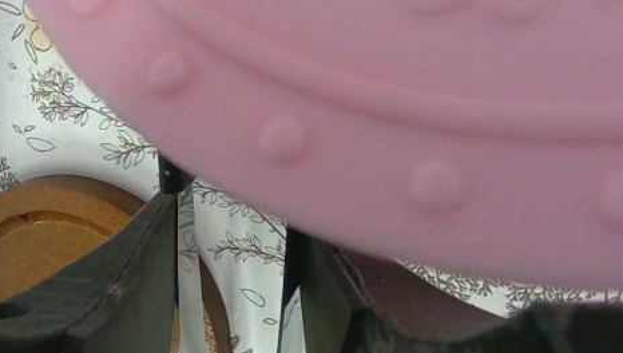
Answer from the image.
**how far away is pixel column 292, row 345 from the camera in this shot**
18.6 centimeters.

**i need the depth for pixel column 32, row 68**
17.8 centimeters.

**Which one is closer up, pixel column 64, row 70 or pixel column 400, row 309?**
Pixel column 400, row 309.

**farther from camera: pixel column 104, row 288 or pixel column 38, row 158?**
Pixel column 38, row 158.

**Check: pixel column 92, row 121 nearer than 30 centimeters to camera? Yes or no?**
Yes.

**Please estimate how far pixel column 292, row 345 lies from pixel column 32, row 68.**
12.2 centimeters.

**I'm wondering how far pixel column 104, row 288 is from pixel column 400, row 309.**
4.2 centimeters.

